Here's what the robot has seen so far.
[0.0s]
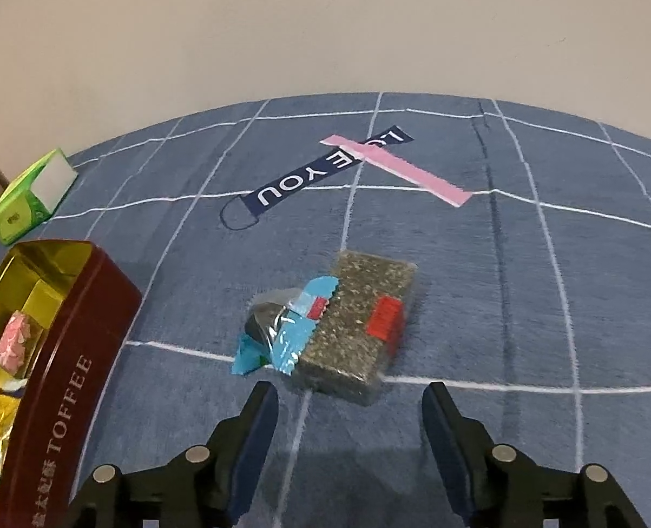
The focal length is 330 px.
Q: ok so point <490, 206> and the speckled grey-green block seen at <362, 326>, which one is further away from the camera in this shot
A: Point <490, 206>.
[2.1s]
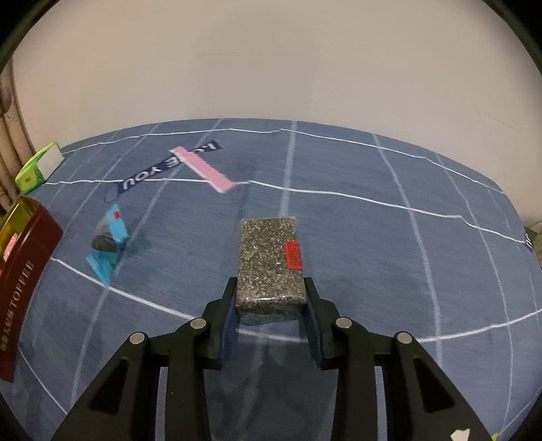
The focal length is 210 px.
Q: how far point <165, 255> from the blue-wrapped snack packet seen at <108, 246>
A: Approximately 50 mm.
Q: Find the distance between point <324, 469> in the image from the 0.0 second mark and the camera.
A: Approximately 116 mm.
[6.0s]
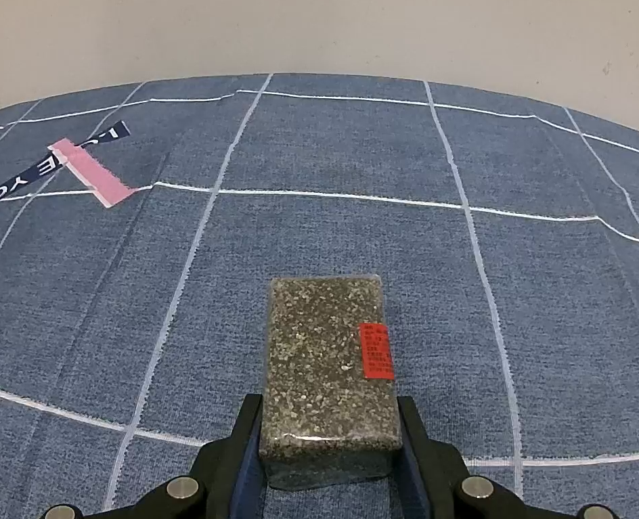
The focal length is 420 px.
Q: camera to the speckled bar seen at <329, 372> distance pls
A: Approximately 108 mm.
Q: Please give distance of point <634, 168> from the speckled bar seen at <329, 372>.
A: Approximately 294 mm.
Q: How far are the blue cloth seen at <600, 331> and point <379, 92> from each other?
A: Approximately 228 mm.
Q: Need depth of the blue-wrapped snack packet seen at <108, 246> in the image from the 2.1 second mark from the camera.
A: Approximately 125 mm.
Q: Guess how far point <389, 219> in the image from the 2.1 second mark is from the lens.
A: Approximately 166 mm.
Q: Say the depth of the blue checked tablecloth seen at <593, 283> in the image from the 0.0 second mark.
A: Approximately 143 mm.
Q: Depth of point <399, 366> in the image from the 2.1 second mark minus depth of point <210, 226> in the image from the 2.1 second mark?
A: Approximately -109 mm.
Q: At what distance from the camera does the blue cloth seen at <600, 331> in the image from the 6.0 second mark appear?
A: Approximately 145 mm.
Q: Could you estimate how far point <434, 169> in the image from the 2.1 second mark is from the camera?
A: Approximately 229 mm.
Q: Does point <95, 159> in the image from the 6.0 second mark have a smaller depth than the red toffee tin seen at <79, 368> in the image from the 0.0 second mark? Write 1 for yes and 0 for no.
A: 0
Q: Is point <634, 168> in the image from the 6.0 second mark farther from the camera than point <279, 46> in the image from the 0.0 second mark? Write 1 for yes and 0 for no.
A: 0
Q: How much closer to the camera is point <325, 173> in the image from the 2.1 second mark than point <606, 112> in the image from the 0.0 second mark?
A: 37 mm.
